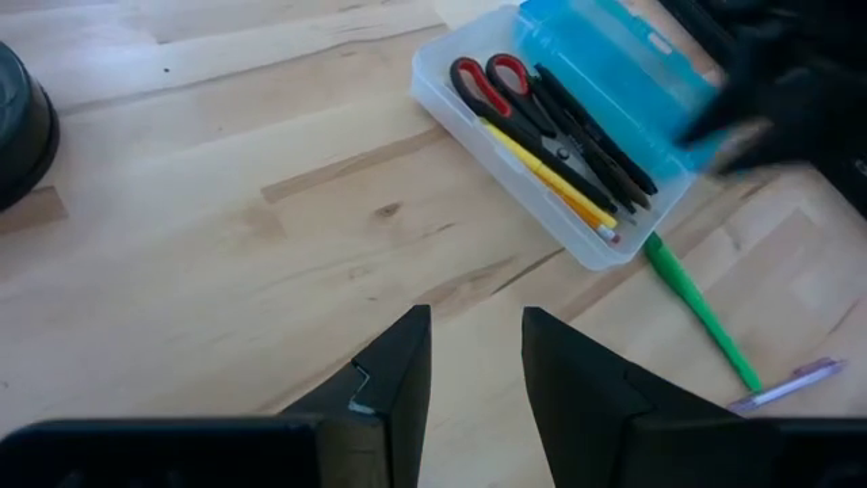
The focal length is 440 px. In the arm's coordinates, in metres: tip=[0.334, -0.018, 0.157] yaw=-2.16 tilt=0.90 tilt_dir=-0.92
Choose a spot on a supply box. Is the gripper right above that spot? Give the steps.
Supply box: at (595, 244)
Spot straight below the gripper: (348, 407)
Offset right in the picture ~ 0.157 m
Offset up in the picture ~ 0.113 m
Picture right, in the arm's axes = (cos(yaw), sin(yaw)) = (cos(-2.16), sin(-2.16)) = (-0.556, -0.831)
Picture up, in the arm's axes = (-sin(yaw), cos(yaw)) = (0.831, -0.556)
Move = offset right * picture right + offset up * picture up = 0.157 * (-0.556, -0.831) + 0.113 * (0.831, -0.556) = (0.007, -0.193) m
New position = tip + move = (0.334, -0.018) + (0.007, -0.193) = (0.341, -0.211) m
Length of the move = sqrt(0.007**2 + (-0.193)**2) = 0.193 m
Lined up (within 0.02 m)? 0.193 >= 0.02, so no
